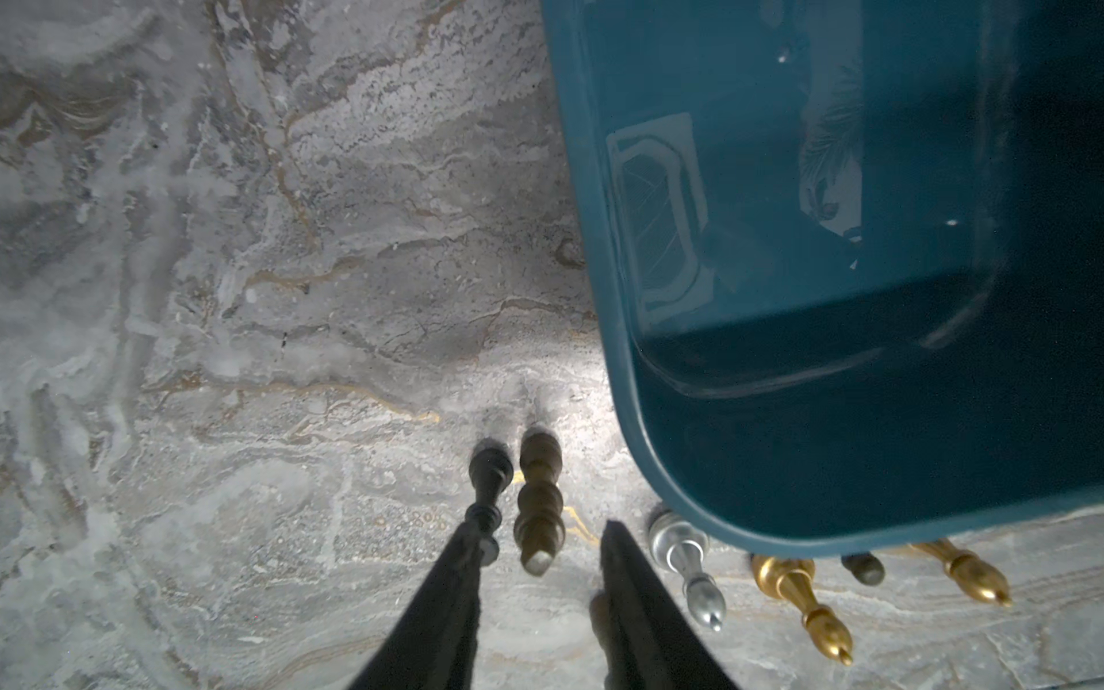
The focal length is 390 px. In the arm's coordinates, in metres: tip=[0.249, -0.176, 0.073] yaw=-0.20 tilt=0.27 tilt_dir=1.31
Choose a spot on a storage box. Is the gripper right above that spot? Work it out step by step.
Storage box: pixel (835, 455)
Going straight down, the gripper lands at: (542, 425)
Error right in the picture ~ 0.088 m
Error up in the picture ~ 0.010 m, ignoring height (the point only appears below the landing spot because of the viewpoint)
Picture right, in the arm's axes = (cos(yaw), sin(yaw)) = (cos(-0.20), sin(-0.20)) = (0.980, -0.199)
Picture up, in the arm's axes = (-sin(yaw), cos(yaw)) = (0.199, 0.980)
Move = error right * picture right + error up * picture up = 0.088 * (0.980, -0.199) + 0.010 * (0.199, 0.980) = (0.088, -0.008) m
New position = tip + move = (0.249, -0.176) + (0.088, -0.008) = (0.337, -0.184) m
Length of the move = sqrt(0.088**2 + (-0.008)**2) = 0.088 m
Lined up (within 0.02 m)? 0.088 >= 0.02, so no
